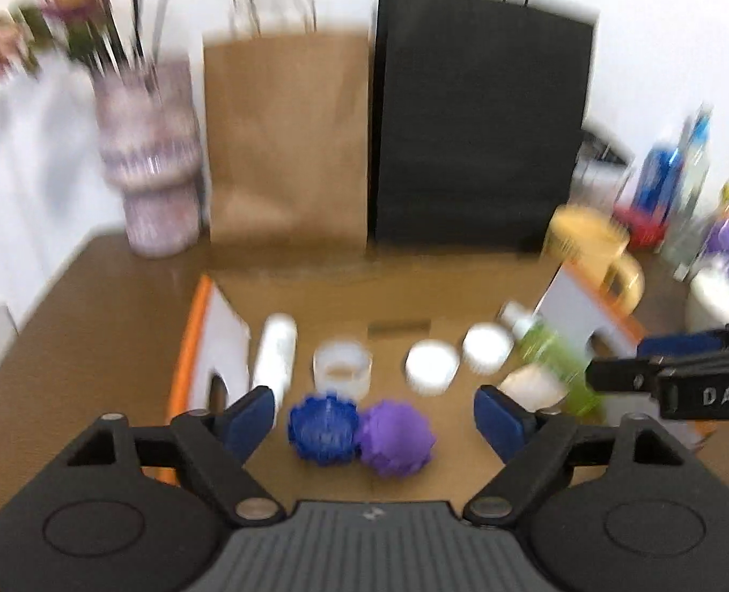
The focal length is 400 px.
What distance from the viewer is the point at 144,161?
389 millimetres

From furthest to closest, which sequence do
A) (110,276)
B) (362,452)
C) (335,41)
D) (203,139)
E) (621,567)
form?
(203,139), (110,276), (335,41), (362,452), (621,567)

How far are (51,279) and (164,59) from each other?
50.5 cm

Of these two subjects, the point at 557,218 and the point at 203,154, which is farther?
the point at 203,154

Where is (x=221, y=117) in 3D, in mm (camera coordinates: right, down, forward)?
(-180, -223, 444)

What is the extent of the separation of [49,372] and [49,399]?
37 millimetres

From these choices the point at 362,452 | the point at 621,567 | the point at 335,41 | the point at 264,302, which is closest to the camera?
the point at 621,567

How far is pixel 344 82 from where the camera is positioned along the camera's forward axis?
16.43 inches

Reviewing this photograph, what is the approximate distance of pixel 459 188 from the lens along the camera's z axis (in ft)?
1.504

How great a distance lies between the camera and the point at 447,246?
19.70 inches

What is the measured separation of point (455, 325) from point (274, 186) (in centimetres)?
27.7

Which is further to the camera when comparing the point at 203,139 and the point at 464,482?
the point at 203,139

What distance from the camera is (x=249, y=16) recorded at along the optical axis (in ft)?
1.321

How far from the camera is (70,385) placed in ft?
0.940

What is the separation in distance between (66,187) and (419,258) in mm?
568

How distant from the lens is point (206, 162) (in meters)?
0.508

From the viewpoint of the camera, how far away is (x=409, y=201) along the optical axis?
0.465 metres

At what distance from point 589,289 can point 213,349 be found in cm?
31.8

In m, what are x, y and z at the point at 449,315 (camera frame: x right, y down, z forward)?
(0.080, 0.019, 0.373)

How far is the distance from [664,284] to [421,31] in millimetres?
477

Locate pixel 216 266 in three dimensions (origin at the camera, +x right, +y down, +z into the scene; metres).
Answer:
(-0.175, -0.035, 0.453)

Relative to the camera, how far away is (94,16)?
9.72 inches

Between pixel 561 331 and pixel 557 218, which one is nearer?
pixel 561 331
